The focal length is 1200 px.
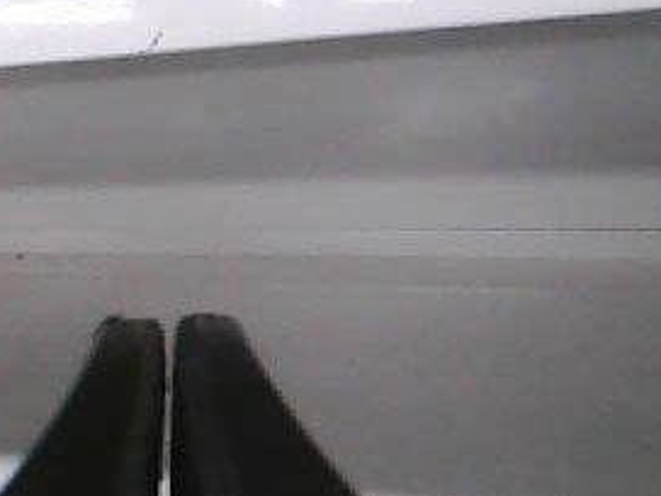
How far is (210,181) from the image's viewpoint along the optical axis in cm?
76.0

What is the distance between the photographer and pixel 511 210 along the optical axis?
2.299ft

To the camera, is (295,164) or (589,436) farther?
(295,164)

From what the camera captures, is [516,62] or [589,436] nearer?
[589,436]

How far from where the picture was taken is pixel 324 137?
0.715m

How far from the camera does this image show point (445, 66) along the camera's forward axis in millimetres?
666

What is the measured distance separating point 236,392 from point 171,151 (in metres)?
0.668

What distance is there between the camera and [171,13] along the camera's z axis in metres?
0.279

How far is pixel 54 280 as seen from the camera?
0.810 m

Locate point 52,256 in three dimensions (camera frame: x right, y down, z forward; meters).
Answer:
(-0.196, 0.008, 0.837)

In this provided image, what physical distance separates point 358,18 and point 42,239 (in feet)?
2.009

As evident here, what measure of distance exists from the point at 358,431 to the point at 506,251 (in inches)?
6.40

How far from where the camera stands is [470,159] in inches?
27.23

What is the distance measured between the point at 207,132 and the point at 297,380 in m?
0.177

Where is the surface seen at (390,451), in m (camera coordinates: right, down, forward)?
(0.026, 0.094, 0.589)

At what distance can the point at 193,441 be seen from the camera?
0.095 m

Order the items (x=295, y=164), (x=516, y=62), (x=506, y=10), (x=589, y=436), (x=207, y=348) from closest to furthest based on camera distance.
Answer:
(x=207, y=348)
(x=506, y=10)
(x=589, y=436)
(x=516, y=62)
(x=295, y=164)

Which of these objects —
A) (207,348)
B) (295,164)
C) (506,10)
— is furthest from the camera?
(295,164)

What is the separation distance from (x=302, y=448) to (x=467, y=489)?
1.554 ft

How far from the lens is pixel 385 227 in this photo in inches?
28.87

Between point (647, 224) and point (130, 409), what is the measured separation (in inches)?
24.08

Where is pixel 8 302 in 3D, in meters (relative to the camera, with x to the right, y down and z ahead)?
(-0.216, 0.038, 0.795)

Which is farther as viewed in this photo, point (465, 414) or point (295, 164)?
point (295, 164)
